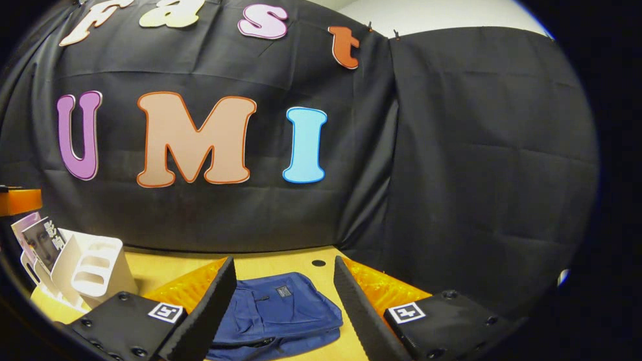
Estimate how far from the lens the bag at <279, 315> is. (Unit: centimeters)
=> about 33.5 centimeters
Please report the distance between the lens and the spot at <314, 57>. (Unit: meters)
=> about 0.660 meters
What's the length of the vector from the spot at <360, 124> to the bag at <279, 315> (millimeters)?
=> about 781 millimeters
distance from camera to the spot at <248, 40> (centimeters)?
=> about 51.0 centimeters
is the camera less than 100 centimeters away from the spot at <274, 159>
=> yes
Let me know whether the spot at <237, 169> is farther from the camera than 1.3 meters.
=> no
